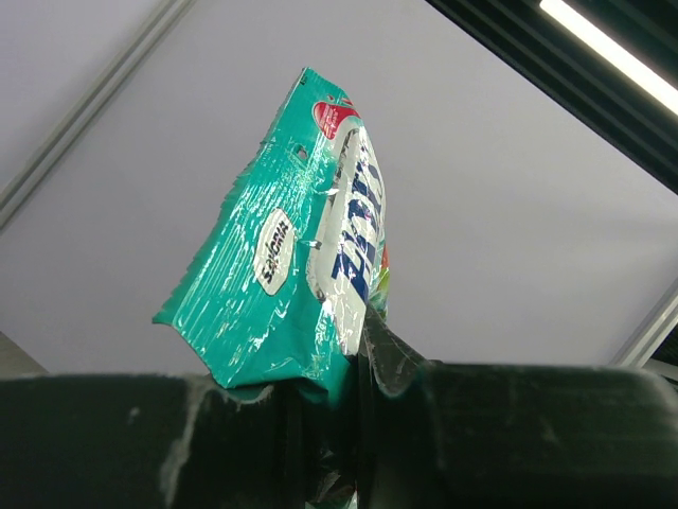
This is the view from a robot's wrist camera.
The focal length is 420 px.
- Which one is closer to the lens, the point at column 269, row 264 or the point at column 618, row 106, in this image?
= point at column 269, row 264
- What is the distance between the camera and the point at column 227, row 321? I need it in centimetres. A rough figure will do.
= 8
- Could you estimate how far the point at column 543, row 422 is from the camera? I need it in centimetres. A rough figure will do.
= 3
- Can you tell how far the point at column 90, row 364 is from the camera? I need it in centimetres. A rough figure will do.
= 72
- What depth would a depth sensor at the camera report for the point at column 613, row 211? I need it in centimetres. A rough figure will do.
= 70
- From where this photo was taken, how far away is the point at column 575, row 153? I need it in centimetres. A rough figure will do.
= 70
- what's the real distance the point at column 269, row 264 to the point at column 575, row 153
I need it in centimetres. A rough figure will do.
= 76
